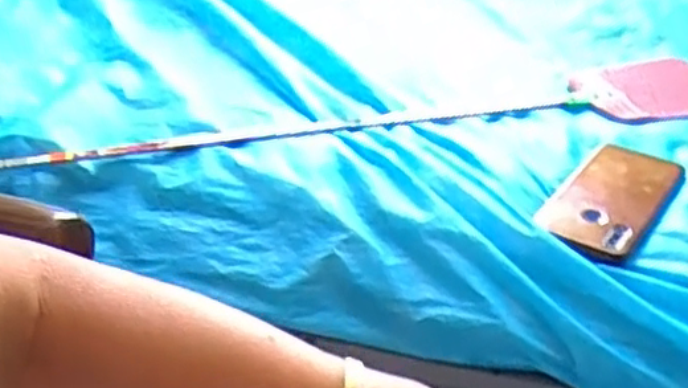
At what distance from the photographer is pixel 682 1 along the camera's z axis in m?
1.006

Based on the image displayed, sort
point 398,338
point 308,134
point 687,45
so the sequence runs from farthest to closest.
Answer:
point 687,45
point 308,134
point 398,338

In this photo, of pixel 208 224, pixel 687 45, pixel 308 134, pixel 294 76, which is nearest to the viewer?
pixel 208 224

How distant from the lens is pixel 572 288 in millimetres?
604

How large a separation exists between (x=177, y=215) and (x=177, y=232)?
2.0 cm

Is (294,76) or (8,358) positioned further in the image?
(294,76)

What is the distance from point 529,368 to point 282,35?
46.1 cm

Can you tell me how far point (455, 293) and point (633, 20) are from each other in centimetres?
52.8

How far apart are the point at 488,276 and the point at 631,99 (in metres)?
0.329

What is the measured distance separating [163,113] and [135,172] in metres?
0.097

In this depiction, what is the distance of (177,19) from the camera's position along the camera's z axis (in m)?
0.998

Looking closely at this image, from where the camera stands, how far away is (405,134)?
2.472 feet

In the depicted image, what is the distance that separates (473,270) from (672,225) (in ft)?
0.533

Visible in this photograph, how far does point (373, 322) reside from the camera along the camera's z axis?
1.979 ft

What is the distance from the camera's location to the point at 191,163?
726 mm

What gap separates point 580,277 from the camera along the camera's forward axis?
599mm

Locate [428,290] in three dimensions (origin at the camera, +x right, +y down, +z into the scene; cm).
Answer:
(6.3, 7.2, 60.7)

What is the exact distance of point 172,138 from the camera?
74.3 cm

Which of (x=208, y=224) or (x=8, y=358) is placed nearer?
(x=8, y=358)

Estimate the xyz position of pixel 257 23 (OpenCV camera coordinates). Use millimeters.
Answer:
(-99, -195, 937)

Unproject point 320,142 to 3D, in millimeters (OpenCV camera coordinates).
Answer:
(-21, -46, 735)

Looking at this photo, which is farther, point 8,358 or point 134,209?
point 134,209

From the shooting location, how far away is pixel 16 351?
12.39 inches
